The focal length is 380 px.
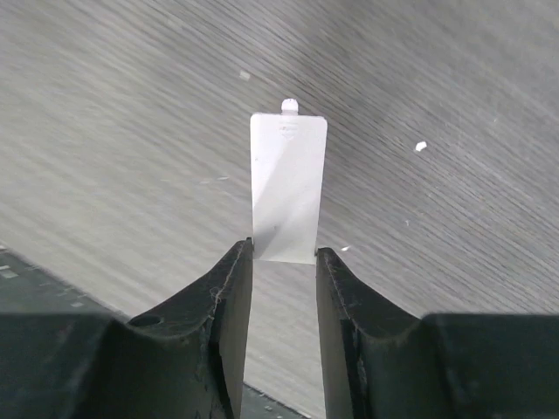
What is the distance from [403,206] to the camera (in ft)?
0.570

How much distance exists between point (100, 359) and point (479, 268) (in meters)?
0.187

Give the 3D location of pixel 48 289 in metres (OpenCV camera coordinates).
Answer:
(-0.148, 0.051, 0.245)

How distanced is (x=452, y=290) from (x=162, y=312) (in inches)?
6.23

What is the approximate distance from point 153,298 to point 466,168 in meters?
0.188

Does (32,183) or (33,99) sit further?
(32,183)

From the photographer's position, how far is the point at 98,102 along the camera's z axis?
7.04 inches

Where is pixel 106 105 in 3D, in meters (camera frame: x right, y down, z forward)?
(-0.081, -0.049, 0.179)

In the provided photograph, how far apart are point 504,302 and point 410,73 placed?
126mm

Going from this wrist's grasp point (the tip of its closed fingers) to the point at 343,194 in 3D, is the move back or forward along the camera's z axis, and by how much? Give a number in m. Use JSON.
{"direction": "forward", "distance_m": 0.027}

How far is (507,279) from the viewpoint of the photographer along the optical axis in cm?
18.1

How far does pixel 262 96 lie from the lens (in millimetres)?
163

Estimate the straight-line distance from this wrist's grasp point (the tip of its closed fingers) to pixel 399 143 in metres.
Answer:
0.068

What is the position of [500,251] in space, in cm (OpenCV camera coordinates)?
(10.5, 2.0, 17.5)

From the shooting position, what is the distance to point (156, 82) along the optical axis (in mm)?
169

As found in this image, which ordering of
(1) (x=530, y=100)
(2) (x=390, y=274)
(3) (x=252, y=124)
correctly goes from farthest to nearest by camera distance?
(2) (x=390, y=274)
(1) (x=530, y=100)
(3) (x=252, y=124)

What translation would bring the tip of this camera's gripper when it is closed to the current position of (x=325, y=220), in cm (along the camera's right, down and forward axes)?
(2.1, -1.2, 3.6)

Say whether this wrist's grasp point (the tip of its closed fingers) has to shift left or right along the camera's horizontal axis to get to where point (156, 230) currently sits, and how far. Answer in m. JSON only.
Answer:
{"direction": "left", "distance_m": 0.068}

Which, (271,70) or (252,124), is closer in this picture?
(252,124)

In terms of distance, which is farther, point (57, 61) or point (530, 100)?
point (57, 61)

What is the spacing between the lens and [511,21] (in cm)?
13.3

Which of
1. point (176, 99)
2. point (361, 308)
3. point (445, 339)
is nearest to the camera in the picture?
point (445, 339)

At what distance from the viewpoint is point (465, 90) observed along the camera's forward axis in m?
0.146

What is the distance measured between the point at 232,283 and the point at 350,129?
9.2 cm

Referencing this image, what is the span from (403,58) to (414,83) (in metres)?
0.011

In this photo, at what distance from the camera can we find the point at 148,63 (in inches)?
6.52

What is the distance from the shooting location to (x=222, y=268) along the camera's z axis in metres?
0.115
